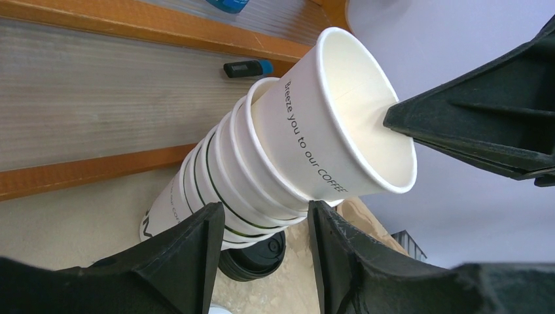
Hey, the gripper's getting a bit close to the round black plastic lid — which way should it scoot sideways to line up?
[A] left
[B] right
[A]
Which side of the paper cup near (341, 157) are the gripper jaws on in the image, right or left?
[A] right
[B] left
[B]
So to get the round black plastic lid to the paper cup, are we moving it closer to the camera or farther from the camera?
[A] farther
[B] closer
[B]
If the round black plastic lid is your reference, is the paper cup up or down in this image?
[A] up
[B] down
[A]
